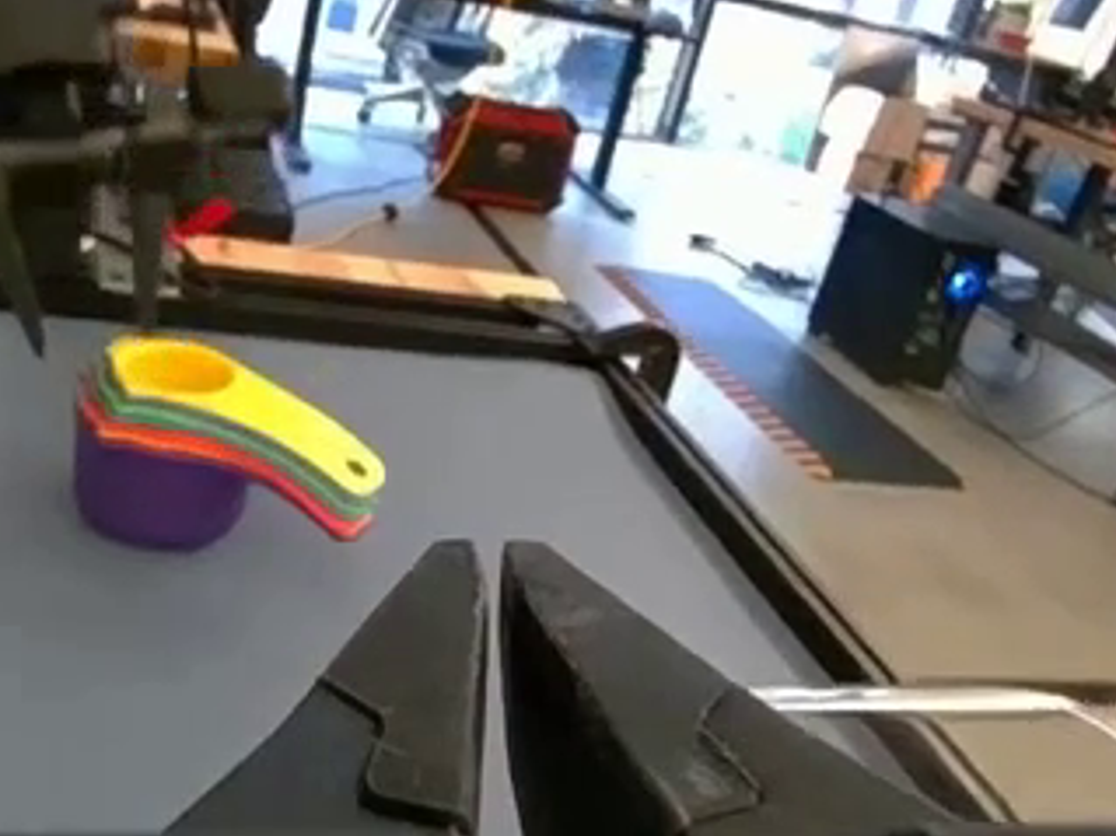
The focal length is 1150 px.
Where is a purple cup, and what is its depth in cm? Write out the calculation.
Location: (159, 501)
Edges: (76, 472), (232, 524)
Apparent size = √((232 - 76)² + (524 - 472)²) = 164 px
Actual size ≈ 7.1 cm
Depth = focal length × actual size / apparent size = 1150 × 7.1 / 164 = 49.8 cm
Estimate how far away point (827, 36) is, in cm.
509.9
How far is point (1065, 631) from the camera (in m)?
2.33
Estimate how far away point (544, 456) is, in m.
0.66
